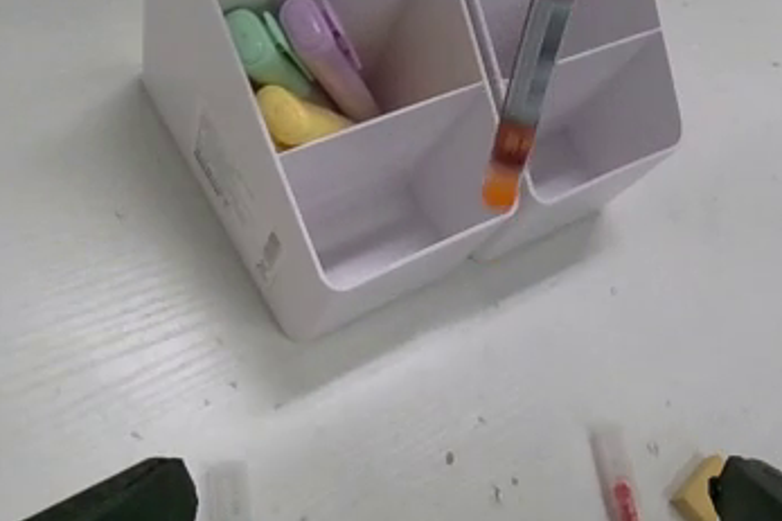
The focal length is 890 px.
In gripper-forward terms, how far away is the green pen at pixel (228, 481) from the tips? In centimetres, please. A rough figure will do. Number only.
11
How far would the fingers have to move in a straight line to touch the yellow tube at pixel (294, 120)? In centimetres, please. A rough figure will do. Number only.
19
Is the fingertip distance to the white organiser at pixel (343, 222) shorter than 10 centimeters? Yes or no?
No.
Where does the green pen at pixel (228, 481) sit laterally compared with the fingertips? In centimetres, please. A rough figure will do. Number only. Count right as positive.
-10
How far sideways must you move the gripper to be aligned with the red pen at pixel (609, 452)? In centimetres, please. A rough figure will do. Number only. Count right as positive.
+6
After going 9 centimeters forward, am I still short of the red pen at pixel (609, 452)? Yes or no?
Yes.
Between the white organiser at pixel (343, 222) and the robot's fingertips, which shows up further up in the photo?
The white organiser at pixel (343, 222).
